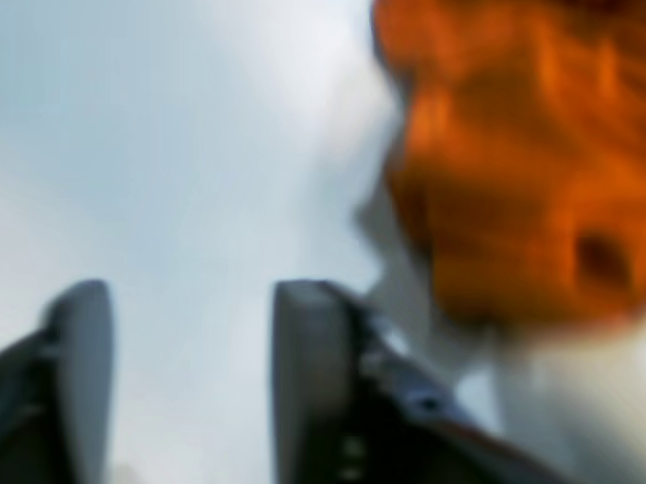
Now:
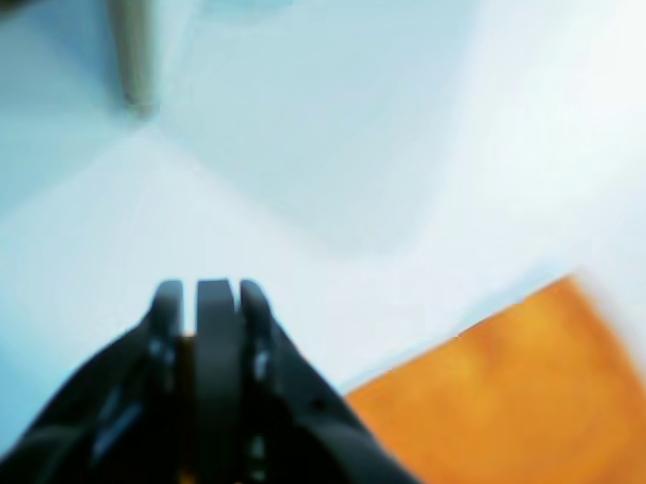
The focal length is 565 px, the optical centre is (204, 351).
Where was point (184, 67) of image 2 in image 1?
out of view
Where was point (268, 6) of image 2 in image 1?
out of view
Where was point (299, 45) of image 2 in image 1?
out of view
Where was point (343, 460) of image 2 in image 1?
on the gripper
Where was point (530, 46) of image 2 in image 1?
out of view
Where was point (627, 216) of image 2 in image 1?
out of view
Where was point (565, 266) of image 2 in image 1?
out of view
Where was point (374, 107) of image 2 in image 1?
out of view
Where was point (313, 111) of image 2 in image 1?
out of view
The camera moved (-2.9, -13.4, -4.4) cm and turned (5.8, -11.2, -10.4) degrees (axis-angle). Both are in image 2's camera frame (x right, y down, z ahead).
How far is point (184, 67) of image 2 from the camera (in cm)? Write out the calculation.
Same point in image 1: out of view, so can't triangulate
Estimated depth ≈ 37.4 cm
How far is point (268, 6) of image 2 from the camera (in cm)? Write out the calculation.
Same point in image 1: out of view, so can't triangulate
Estimated depth ≈ 38.5 cm
